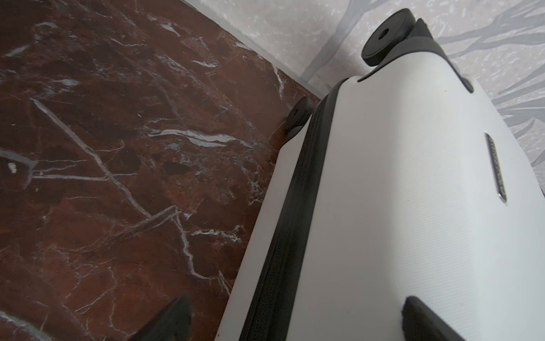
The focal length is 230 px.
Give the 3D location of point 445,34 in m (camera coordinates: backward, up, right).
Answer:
(-0.353, 0.202, 0.277)

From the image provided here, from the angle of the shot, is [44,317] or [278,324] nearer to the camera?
[278,324]

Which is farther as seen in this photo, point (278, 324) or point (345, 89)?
point (345, 89)

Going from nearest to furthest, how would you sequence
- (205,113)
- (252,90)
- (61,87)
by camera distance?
(61,87) → (205,113) → (252,90)

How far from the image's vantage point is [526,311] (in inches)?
4.41

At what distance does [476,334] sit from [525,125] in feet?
1.922

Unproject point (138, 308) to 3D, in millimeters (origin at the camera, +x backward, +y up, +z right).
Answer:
(-219, -114, -117)

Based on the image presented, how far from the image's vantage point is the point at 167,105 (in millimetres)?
299

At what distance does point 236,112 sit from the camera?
0.346 meters

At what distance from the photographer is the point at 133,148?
265mm

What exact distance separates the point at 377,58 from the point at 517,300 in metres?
0.217

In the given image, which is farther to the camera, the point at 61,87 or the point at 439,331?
the point at 61,87

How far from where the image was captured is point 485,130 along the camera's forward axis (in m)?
0.169

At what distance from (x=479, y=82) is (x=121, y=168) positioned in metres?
0.568

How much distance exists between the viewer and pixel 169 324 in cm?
8.3

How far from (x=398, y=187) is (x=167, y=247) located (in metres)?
0.223

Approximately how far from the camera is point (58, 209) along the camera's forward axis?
219mm

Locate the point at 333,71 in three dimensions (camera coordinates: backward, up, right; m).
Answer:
(-0.449, 0.178, 0.119)

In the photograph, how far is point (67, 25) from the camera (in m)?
0.278

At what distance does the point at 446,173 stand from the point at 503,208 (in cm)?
6.8

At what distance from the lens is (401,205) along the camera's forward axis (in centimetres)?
11.1

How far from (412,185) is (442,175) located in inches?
0.76

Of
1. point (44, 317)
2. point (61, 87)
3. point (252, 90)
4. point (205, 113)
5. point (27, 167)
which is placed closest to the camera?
point (44, 317)
